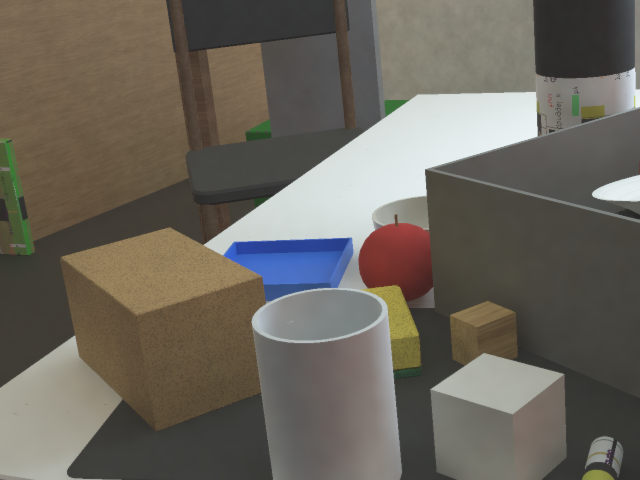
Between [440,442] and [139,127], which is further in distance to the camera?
[139,127]

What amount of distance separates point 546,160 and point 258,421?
344mm

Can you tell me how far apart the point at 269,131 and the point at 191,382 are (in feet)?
8.64

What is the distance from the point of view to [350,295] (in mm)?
600

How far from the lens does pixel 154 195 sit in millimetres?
3817

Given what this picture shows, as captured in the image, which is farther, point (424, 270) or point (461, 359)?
point (424, 270)

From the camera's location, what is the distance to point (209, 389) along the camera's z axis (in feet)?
2.26

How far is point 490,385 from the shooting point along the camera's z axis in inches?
22.58

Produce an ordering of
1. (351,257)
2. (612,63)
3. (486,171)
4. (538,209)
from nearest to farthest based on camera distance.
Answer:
(538,209)
(486,171)
(612,63)
(351,257)

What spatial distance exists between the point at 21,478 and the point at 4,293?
2.44m

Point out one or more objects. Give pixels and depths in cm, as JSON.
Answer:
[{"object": "mug", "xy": [328, 386], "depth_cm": 54.2}, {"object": "tray", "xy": [294, 263], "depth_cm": 95.3}]

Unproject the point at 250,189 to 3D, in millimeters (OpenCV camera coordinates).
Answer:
(-143, -104, 2063)

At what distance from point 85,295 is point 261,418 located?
16.7 cm

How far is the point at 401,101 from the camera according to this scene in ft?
11.50

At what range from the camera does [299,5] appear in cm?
236.1

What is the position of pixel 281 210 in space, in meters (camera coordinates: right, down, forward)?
(-0.043, -0.033, 1.131)

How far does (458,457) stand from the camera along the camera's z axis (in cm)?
57.8

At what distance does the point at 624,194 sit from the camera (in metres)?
0.80
